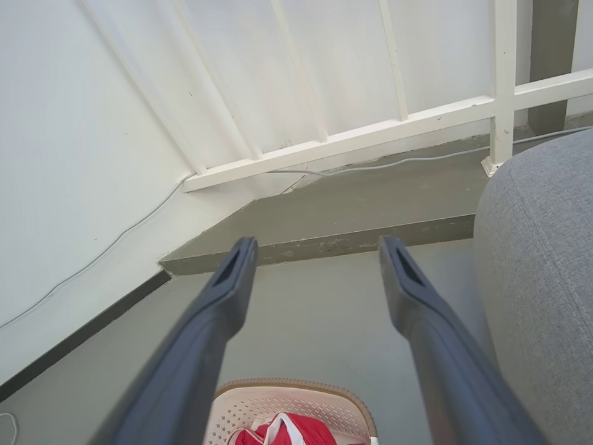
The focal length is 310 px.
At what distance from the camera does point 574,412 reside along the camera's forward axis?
7.63 inches

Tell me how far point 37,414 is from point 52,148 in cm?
69.9

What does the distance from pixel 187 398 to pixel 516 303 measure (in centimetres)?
33.3

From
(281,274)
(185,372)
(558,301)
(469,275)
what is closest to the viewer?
(185,372)

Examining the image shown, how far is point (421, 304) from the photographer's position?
78 mm

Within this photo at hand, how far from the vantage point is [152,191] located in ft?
2.964

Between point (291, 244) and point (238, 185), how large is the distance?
0.342 metres

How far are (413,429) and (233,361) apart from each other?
38.9 centimetres

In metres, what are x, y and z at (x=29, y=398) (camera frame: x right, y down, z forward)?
(-0.757, 0.501, 0.841)

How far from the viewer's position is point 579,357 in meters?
0.202

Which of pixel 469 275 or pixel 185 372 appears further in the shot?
pixel 469 275

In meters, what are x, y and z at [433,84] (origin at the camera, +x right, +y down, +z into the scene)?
(0.382, -0.383, 0.817)

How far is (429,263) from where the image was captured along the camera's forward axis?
2.210ft

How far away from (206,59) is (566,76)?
32.41 inches

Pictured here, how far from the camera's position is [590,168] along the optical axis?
28.0 centimetres

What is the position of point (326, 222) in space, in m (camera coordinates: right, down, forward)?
(0.083, 0.002, 0.818)

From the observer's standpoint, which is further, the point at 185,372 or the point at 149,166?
the point at 149,166

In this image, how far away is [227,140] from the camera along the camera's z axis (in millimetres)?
966

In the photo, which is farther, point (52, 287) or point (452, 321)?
point (52, 287)

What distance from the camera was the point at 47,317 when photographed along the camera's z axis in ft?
2.888

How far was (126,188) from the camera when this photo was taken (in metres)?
0.865

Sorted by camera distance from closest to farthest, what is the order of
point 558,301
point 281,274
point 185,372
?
point 185,372 → point 558,301 → point 281,274

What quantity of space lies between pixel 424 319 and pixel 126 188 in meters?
0.952
